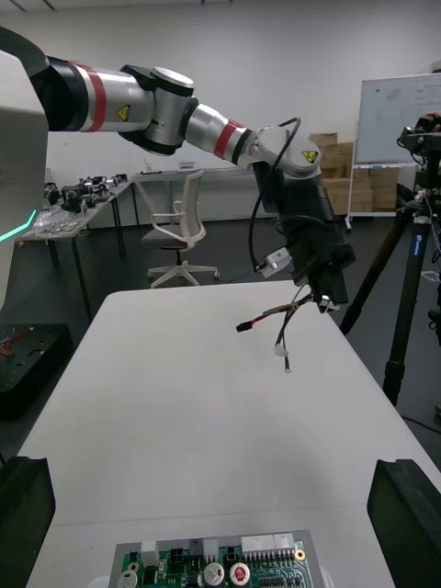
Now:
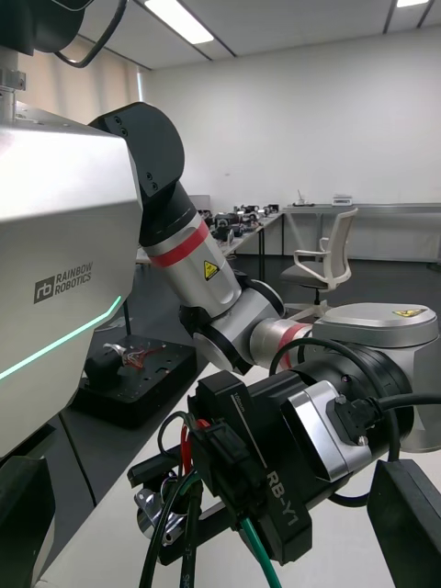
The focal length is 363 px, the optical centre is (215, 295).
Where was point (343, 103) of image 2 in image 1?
[174, 69]
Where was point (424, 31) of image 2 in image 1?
[236, 5]
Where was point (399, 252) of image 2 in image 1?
[242, 210]
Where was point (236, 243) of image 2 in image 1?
[90, 213]
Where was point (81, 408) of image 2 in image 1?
out of view
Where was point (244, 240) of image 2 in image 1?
[98, 210]
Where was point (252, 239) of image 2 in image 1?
[106, 209]
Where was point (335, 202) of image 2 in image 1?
[181, 168]
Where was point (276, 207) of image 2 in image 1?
[124, 176]
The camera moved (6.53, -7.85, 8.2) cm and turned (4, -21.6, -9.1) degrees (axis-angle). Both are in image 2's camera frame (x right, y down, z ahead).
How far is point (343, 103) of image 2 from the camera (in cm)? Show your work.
Match in image 1: (174, 69)
Lens distortion: small
Without the rotation = (174, 69) rotated by (-4, 21.6, 9.1) degrees = (347, 101)
Disparity in x = 347 − 343 = 4 px, too small to triangulate
Depth ≈ 442.8 cm
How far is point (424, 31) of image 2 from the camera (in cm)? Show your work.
Match in image 1: (236, 5)
Lens distortion: small
Without the rotation = (236, 5) rotated by (-4, 21.6, 9.1) degrees = (427, 31)
Disparity in x = 427 − 424 = 3 px, too small to triangulate
Depth ≈ 393.8 cm
